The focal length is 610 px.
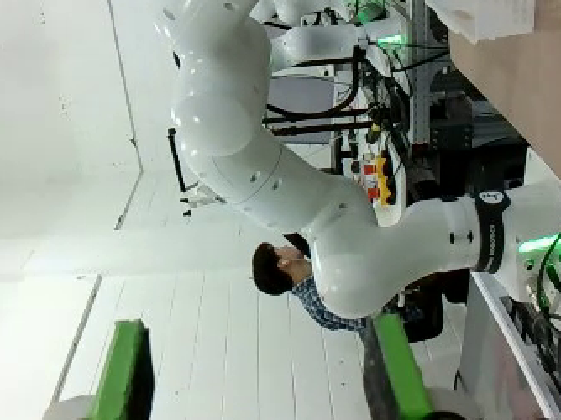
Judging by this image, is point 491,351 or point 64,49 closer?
point 491,351

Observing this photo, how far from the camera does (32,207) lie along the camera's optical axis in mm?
4635

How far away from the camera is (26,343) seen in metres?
3.243

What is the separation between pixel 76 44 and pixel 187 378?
9.368ft

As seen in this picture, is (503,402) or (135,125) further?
(135,125)

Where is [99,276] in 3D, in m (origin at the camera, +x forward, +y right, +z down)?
(3.799, -1.163, 0.436)

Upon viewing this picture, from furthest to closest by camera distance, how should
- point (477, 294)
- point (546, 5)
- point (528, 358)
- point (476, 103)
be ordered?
point (476, 103), point (477, 294), point (528, 358), point (546, 5)

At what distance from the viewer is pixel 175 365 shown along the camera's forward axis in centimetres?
306.9

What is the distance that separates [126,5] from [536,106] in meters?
4.265

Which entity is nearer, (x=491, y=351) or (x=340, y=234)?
(x=340, y=234)

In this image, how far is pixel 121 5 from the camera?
4.378 metres

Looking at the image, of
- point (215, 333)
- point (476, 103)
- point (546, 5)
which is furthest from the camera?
point (215, 333)

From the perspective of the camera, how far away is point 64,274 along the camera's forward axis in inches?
151.62

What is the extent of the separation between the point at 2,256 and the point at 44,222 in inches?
19.41

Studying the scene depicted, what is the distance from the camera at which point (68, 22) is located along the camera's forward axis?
4.369 meters

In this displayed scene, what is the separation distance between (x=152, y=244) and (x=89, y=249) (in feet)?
1.472

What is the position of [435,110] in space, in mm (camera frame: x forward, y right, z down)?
(2206, 585, -369)

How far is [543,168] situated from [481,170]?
1431mm

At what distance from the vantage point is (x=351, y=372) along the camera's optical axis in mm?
2994

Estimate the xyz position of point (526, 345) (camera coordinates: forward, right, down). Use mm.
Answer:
(965, 421, 232)

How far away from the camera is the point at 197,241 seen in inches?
163.23

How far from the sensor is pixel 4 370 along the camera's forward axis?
9.957ft

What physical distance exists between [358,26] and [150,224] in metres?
2.789
